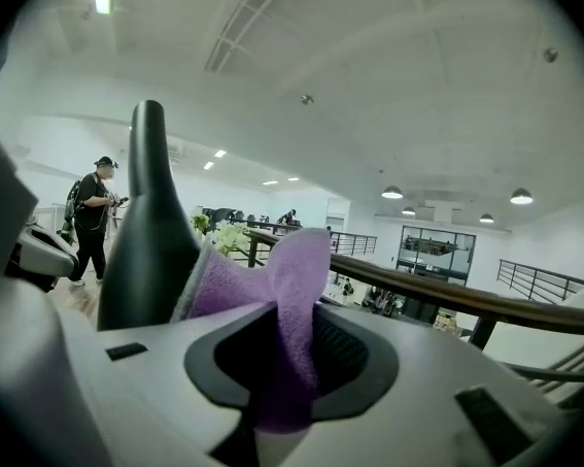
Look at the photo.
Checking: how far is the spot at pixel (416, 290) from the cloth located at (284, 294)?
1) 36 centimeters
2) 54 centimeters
2
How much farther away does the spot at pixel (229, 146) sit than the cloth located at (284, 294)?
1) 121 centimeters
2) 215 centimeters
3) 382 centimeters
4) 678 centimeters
2
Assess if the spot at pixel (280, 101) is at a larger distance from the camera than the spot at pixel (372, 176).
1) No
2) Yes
1
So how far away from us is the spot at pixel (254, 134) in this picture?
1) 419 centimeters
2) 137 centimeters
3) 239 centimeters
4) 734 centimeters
3
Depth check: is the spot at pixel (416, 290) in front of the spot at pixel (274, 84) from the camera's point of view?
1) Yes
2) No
1
